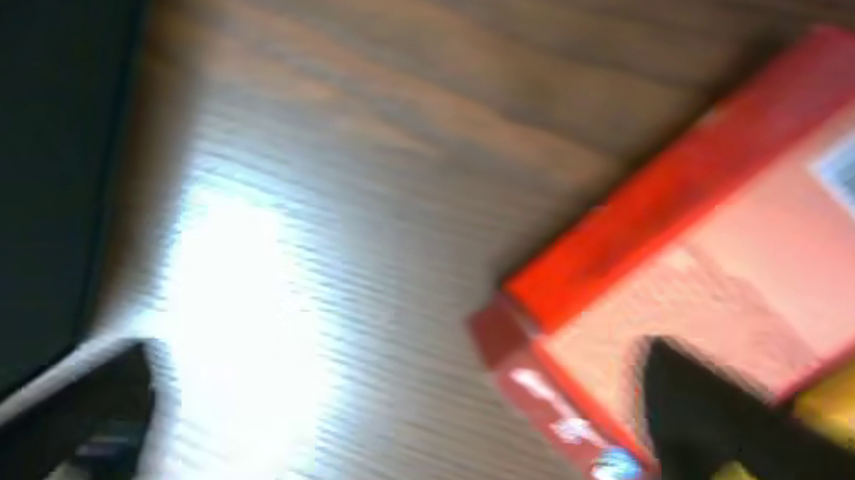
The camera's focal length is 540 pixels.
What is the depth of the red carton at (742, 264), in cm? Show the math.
Actual size ~ 7.4 cm
Opposite edges: (657, 157), (823, 366)
Size in pixels = sqrt((823 - 657)**2 + (366 - 157)**2) = 267 px
Depth = focal length * actual size / size in pixels = 540 * 7.4 / 267 = 15.0 cm
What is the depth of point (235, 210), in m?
0.213
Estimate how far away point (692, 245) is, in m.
0.151
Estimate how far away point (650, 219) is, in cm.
15.8
